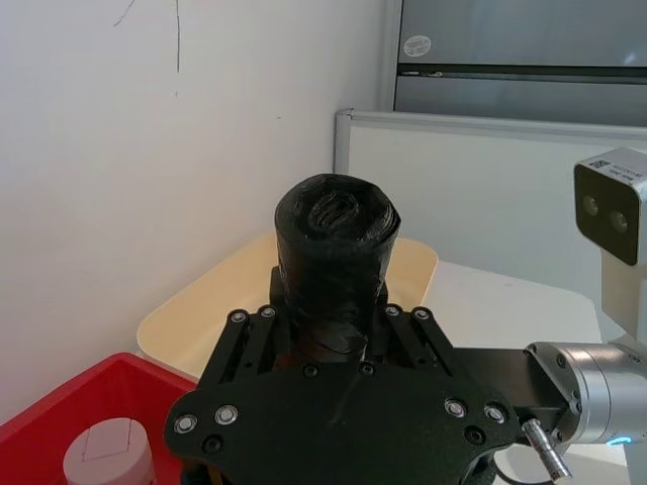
* **farther from viewpoint the surface at (314, 62) vs the surface at (319, 427):** The surface at (314, 62).
* **farther object (the surface at (325, 462) | the surface at (57, 46)):** The surface at (57, 46).
* **depth to the surface at (26, 405):** 37.9 cm.
* **d(the surface at (483, 437), the surface at (57, 46)):** 42.1 cm.
* **more distant: the surface at (483, 437) or the surface at (394, 196):** The surface at (394, 196).
* **3D dist the surface at (26, 405) to the surface at (394, 196):** 68.6 cm.
* **dist the surface at (319, 427) to the surface at (314, 62):** 72.2 cm.
